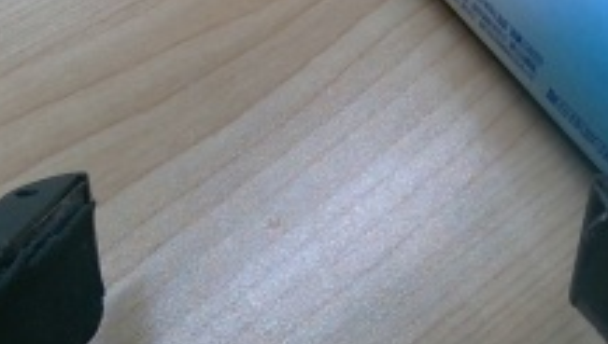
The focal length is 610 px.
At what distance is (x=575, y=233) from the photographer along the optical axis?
127mm

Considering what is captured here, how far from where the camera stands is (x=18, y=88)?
13.8cm

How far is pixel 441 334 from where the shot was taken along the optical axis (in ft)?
0.377

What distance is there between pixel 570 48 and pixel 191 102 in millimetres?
80

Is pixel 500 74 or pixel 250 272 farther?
pixel 500 74

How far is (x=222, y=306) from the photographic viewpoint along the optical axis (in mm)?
115

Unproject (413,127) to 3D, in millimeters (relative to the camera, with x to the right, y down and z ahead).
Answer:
(25, -10, 138)

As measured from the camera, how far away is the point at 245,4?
0.505 ft

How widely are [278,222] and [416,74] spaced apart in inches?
1.99

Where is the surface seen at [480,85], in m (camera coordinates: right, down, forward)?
(0.042, -0.020, 0.145)

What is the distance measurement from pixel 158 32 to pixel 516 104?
8.6cm

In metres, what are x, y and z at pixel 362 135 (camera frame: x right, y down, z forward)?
(0.013, -0.008, 0.136)

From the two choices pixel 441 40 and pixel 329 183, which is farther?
pixel 441 40

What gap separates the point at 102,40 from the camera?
0.146 meters

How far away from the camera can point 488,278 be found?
4.77 inches

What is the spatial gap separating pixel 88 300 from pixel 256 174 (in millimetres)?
48

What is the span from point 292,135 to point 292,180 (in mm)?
11

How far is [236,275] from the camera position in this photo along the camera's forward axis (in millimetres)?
119

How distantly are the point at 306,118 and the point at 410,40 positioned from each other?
3.5 centimetres

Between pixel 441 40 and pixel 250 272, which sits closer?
pixel 250 272

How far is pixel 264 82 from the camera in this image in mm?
142
